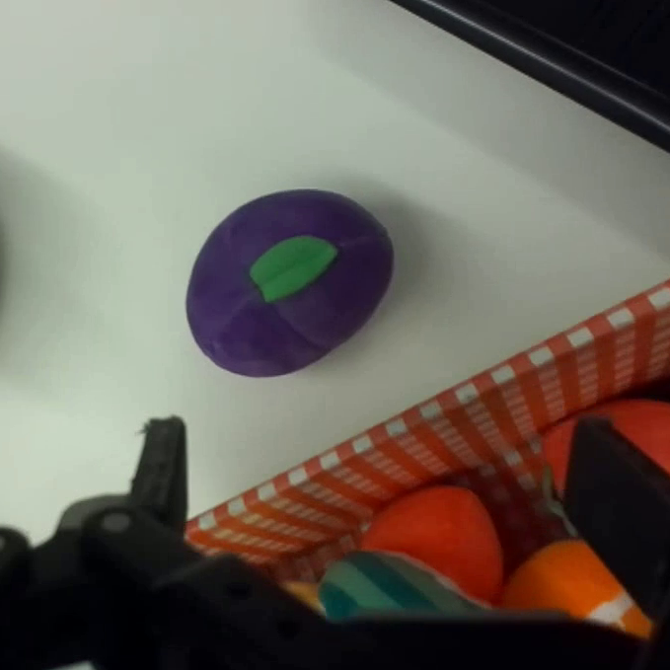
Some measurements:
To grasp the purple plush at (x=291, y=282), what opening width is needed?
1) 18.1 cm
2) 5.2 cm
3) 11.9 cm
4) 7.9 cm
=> 4)
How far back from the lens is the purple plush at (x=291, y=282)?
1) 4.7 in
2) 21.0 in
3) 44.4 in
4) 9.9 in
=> 4)
